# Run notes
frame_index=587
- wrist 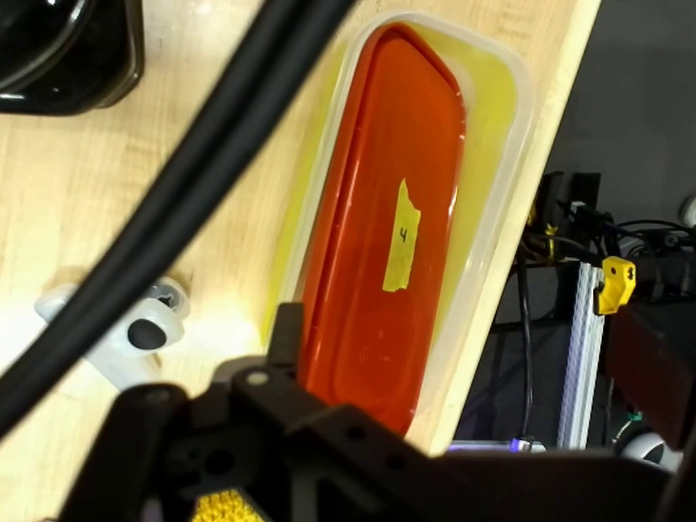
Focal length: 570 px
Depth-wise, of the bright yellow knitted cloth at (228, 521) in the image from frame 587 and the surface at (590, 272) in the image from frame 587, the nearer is the bright yellow knitted cloth at (228, 521) in the image from frame 587.
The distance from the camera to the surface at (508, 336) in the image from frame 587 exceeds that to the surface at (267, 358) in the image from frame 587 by 54 cm.
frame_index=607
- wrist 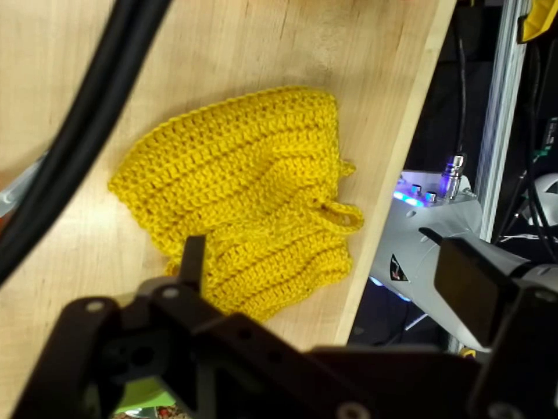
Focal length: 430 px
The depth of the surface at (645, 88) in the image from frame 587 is 157 cm.
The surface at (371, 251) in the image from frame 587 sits 30 cm from the camera.
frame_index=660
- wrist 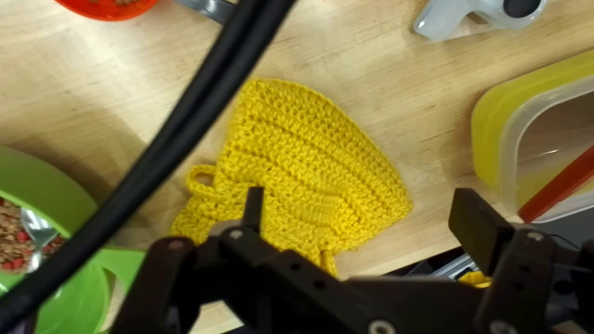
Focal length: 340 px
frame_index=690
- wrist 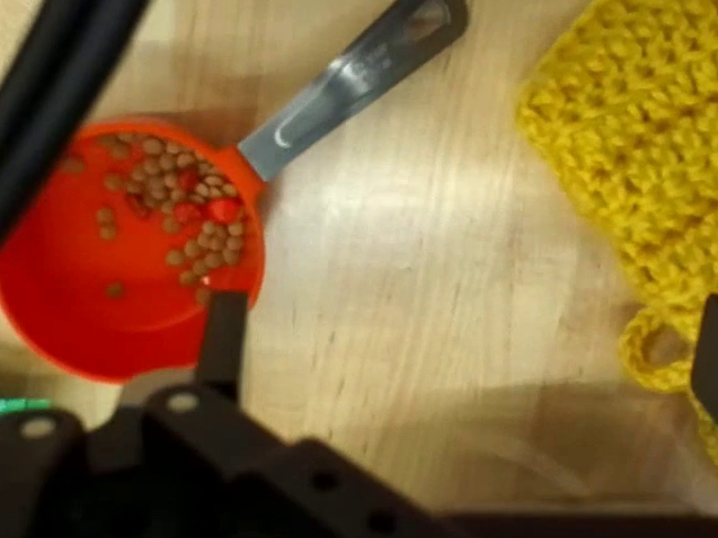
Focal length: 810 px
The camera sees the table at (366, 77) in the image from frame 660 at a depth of 28 cm.
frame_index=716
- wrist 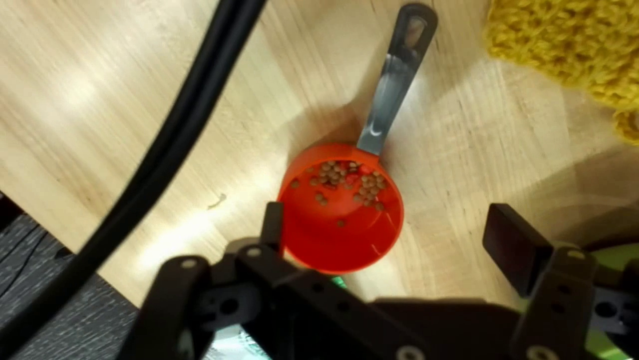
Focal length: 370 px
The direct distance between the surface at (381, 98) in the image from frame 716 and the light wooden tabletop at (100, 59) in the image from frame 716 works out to 16 cm.
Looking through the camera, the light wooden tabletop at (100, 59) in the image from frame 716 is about 21 cm away.
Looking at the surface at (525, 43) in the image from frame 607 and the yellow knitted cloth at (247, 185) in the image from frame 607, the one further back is the surface at (525, 43) in the image from frame 607.
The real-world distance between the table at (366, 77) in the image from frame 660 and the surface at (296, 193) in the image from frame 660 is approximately 11 cm.
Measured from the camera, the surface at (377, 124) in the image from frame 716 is 19 cm away.
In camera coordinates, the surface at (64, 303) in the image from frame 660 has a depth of 31 cm.
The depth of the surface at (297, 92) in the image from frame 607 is 31 cm.
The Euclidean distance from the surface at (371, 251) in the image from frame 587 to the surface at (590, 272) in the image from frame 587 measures 46 cm.
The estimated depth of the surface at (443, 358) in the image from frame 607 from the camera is 10 cm.
